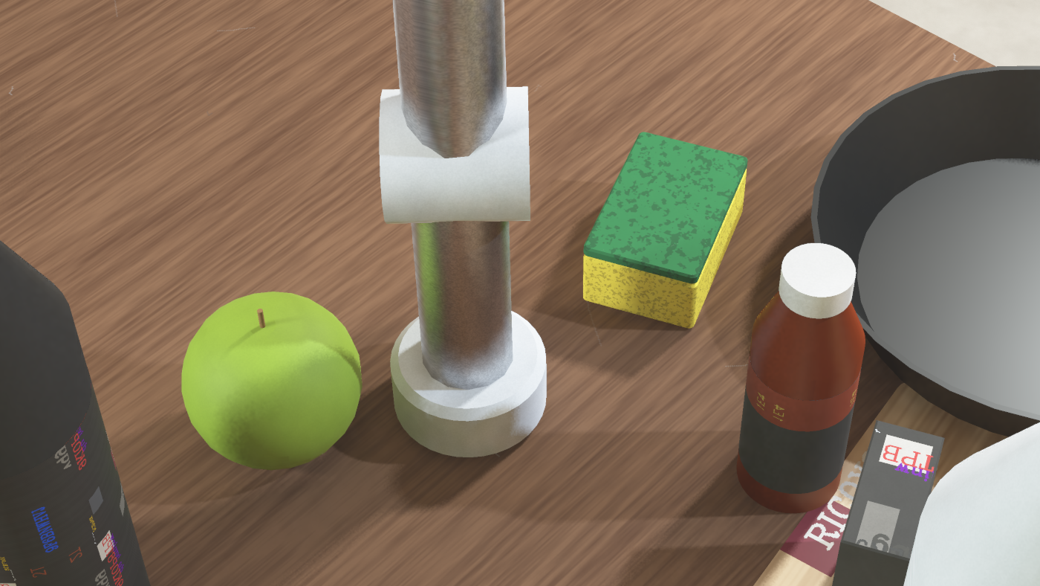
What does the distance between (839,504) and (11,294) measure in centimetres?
39.0

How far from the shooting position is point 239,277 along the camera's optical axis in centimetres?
95.1

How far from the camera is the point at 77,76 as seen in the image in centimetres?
105.5

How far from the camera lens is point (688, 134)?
3.334 ft

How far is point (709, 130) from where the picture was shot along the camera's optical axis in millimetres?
1018

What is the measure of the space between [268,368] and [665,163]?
24.4cm

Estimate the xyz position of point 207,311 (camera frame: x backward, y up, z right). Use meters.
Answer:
(-0.935, -0.009, -0.156)

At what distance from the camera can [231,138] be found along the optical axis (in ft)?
3.344

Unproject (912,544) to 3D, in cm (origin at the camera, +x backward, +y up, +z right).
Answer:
(-73.1, -9.8, 15.3)

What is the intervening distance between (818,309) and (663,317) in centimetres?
17.0

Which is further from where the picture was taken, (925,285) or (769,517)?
(925,285)

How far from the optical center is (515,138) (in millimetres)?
747

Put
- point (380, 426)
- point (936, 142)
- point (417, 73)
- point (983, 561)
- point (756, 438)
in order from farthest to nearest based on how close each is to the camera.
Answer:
point (936, 142) > point (380, 426) > point (756, 438) > point (417, 73) > point (983, 561)

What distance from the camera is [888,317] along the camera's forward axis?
920 millimetres

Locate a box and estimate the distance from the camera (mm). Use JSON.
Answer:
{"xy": [887, 506], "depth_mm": 743}

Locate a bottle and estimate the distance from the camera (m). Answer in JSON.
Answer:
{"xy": [801, 383], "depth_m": 0.780}

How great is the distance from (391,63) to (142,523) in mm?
329

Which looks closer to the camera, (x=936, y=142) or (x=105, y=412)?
(x=105, y=412)

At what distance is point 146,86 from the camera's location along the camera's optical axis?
1.049 meters
